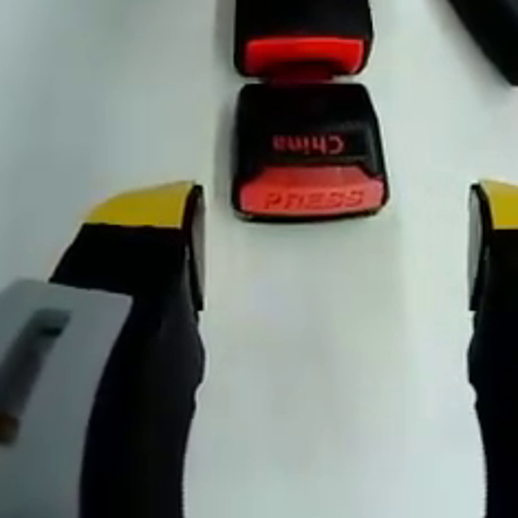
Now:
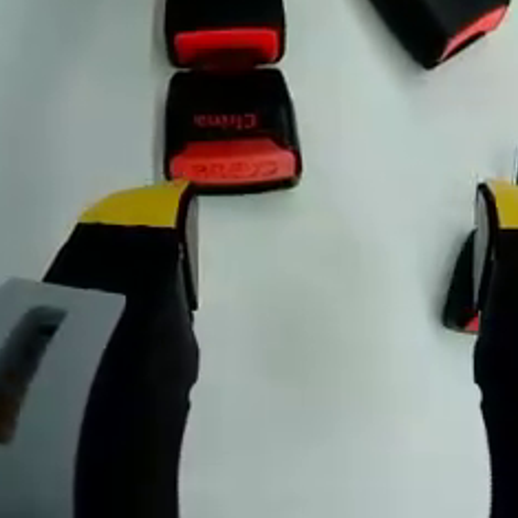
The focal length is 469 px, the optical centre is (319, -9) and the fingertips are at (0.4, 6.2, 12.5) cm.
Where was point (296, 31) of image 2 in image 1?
[380, 38]
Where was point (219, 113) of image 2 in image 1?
[300, 135]
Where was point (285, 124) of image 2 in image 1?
[372, 148]
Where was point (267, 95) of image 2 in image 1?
[353, 116]
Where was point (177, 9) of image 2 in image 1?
[247, 13]
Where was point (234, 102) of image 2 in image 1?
[316, 123]
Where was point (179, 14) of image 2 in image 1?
[250, 18]
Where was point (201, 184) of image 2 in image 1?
[275, 213]
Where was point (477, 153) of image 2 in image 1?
out of view
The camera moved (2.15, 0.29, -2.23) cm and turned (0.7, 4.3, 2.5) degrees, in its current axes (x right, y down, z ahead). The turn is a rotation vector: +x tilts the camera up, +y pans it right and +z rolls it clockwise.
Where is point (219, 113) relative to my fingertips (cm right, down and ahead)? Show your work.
Same point in image 1: (300, 135)
Lens distortion: small
Corrected for the turn = (300, 135) rotated by (-0.7, -4.3, -2.5) degrees = (271, 144)
Shift in x = 271 − 219 = 52 px
Pixels from centre = 271 − 319 = -48 px
Depth = (focal length × move right − pixels from centre × move ahead) ÷ shift = (469 × 2.15 − (-48) × (-2.23)) ÷ 52 = (1008.35 − 107.04) ÷ 52 = 901.31 ÷ 52 = 17.3 cm
Right of the camera ≈ -3.9 cm
Down from the camera ≈ 4.7 cm
Offset = (right, down, depth) − fingertips = (-3.9, 4.7, 17.3) − (0.4, 6.2, 12.5) = (-4.3, -1.5, 4.8) cm
Would the fingertips close on that exact spot? no
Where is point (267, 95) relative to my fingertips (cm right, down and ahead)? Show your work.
Same point in image 1: (353, 116)
Lens distortion: small
Corrected for the turn = (353, 116) rotated by (-0.7, -4.3, -2.5) degrees = (323, 121)
Shift in x = 323 − 267 = 56 px
Pixels from centre = 323 − 319 = 4 px
Depth = (focal length × move right − pixels from centre × move ahead) ÷ shift = (469 × 2.15 − 4 × (-2.23)) ÷ 56 = (1008.35 − (-8.92)) ÷ 56 = 1017.27 ÷ 56 = 18.2 cm
Right of the camera = (x − centre x) × depth ÷ focal length = (267 − 319) × 18.2 ÷ 469 = -2.0 cm
Down from the camera = (y − centre y) × depth ÷ focal length = (95 − (-9)) × 18.2 ÷ 469 = 4.0 cm
Offset = (right, down, depth) − fingertips = (-2.0, 4.0, 18.2) − (0.4, 6.2, 12.5) = (-2.4, -2.2, 5.7) cm
Would the fingertips close on that exact spot? no
